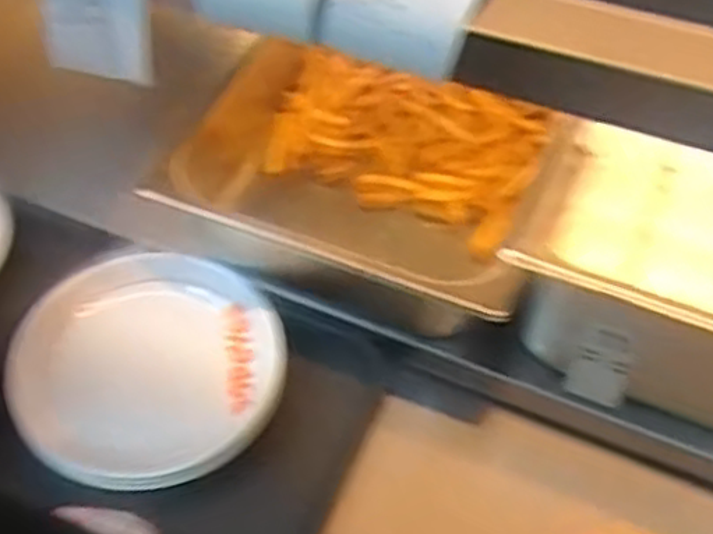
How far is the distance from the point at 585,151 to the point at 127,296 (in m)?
0.42

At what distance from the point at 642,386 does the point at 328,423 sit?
253mm

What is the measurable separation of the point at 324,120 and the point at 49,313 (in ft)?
1.11

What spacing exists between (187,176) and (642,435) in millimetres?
442

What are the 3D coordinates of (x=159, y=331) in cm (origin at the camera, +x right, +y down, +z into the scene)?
(-17.0, 5.6, 77.0)

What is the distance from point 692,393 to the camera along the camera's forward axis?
72.0cm

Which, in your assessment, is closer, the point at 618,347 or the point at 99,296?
the point at 618,347

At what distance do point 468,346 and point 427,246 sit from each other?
0.373 ft

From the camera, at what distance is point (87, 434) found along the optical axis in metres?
0.69

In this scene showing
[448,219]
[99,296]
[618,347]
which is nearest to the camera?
[618,347]

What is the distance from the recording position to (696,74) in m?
0.49

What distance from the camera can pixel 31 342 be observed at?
0.72 metres

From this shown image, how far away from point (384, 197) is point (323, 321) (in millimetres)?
160

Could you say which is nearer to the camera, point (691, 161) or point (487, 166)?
point (691, 161)

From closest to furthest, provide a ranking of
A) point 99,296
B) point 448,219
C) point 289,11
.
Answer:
point 289,11
point 99,296
point 448,219

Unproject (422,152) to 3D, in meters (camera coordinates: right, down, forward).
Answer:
(0.066, -0.116, 0.912)

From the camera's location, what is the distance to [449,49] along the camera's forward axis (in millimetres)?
506

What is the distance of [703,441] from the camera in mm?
739

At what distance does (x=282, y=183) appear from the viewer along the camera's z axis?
0.89m

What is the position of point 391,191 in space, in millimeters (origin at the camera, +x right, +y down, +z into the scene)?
(34, -74, 885)

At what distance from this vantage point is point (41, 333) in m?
0.73

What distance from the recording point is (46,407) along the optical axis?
2.253 ft

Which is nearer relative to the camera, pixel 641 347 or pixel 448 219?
pixel 641 347
